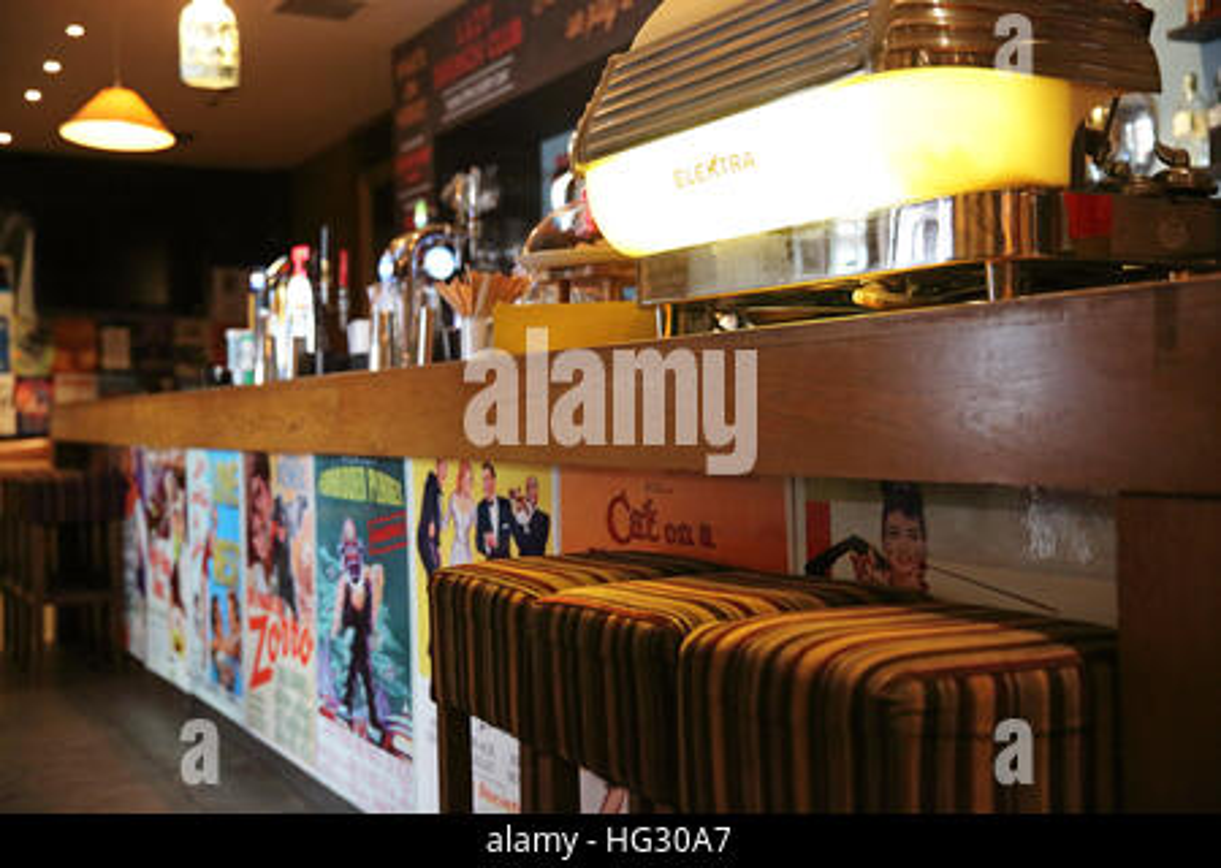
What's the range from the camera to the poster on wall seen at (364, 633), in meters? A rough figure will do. ~4.68m.
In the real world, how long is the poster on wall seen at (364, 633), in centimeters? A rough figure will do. ~85cm.
